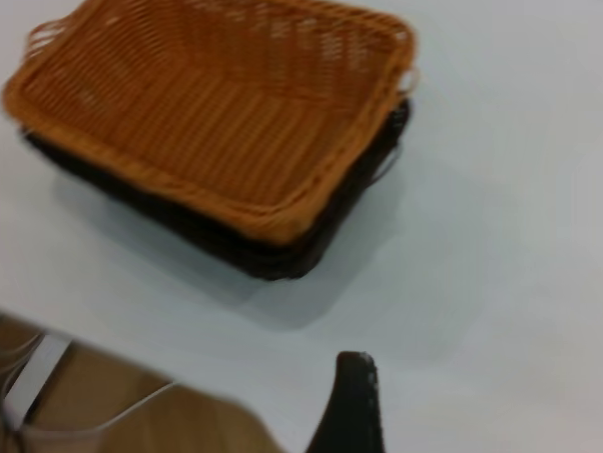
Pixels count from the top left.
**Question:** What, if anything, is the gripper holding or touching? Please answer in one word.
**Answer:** Nothing

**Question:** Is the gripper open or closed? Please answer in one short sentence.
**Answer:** It cannot be determined, as too little of the gripper is visible.

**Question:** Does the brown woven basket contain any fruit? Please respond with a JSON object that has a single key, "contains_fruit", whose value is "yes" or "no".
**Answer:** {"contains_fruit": "no"}

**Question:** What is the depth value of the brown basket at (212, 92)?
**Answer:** 592 mm

